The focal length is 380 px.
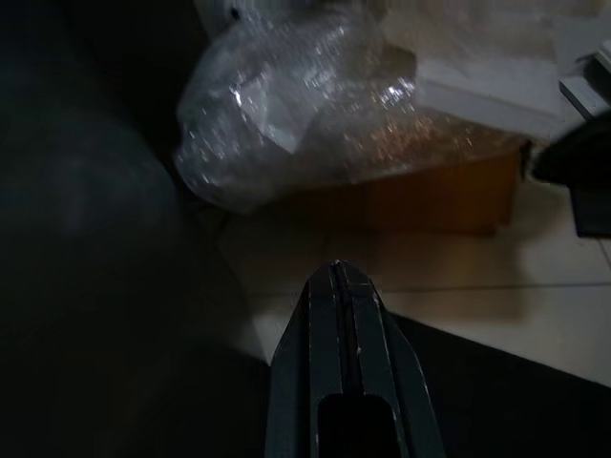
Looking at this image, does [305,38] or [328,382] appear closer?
[328,382]

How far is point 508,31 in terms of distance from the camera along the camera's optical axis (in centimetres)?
54.9

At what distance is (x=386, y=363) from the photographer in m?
0.07

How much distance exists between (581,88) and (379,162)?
767mm

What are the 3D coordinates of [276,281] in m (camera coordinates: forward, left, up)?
(0.878, 0.070, -0.114)

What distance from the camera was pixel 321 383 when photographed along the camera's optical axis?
0.07 metres

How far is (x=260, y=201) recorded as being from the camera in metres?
0.66

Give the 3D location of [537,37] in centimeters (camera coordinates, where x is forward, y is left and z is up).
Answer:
(56.0, -34.2, 28.8)

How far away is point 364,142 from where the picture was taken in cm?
57.8

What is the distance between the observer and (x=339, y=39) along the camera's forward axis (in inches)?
22.05

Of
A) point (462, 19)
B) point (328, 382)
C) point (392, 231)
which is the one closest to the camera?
point (328, 382)

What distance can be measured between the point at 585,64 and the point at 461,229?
2.149 ft

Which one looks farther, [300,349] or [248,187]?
[248,187]

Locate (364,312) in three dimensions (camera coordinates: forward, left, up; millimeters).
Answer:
(81, -12, -17)

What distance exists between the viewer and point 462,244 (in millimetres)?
850

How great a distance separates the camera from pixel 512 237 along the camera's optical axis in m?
0.84

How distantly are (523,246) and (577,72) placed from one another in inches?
22.98

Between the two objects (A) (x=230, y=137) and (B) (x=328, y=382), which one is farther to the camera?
(A) (x=230, y=137)

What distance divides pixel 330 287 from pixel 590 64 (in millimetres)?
1266

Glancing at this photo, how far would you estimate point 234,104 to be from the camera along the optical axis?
1.972 feet

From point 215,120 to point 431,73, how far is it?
33.7 cm

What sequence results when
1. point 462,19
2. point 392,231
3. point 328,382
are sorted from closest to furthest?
point 328,382, point 462,19, point 392,231

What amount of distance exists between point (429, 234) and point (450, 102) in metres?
0.40
